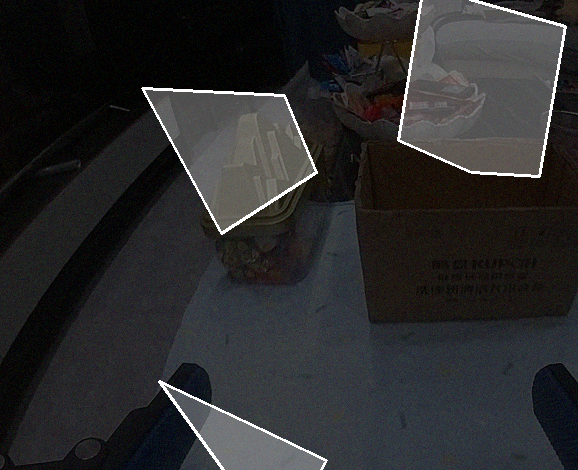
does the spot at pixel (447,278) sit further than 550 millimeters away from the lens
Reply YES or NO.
NO
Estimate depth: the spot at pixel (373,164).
About 454 millimeters
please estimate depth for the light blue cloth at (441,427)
About 305 millimeters
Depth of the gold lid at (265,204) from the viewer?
About 453 millimeters
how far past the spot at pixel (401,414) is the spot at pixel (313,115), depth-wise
About 387 millimeters
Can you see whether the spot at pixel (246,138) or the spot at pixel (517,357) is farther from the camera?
The spot at pixel (246,138)
